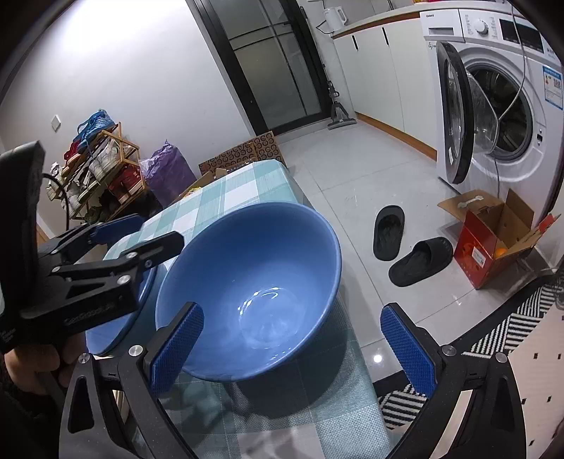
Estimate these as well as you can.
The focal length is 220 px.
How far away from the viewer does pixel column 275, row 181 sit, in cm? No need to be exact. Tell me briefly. The distance from the camera to pixel column 275, row 181 is 42cm.
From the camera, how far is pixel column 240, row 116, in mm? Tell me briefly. The estimated depth of pixel column 240, row 116 from the camera is 1066mm.
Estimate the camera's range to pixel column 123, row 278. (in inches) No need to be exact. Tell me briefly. Measured from the camera, pixel column 123, row 278 is 4in away.
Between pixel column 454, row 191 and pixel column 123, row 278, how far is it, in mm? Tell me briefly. The 3D distance between pixel column 123, row 278 and pixel column 454, row 191 comes to 1166mm.
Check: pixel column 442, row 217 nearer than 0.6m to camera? Nope
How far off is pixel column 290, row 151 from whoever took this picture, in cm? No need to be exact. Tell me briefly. The camera is separated from pixel column 290, row 151 by 163cm.
